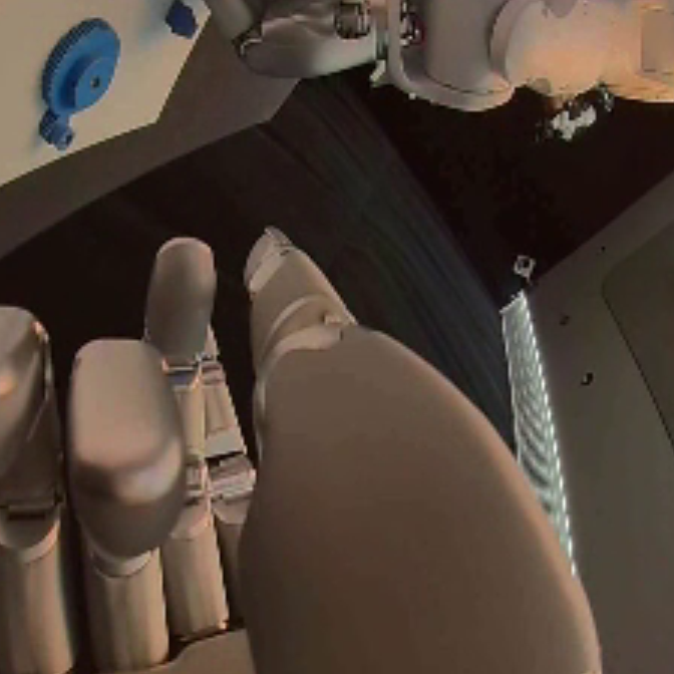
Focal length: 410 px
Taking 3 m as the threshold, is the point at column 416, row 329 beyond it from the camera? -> No
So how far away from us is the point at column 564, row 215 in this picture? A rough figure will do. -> 2.5 m
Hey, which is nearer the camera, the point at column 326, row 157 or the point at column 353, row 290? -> The point at column 353, row 290
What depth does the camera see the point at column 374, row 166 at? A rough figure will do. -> 2.1 m
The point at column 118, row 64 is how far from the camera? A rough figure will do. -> 0.3 m
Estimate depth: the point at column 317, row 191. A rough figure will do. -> 1.5 m
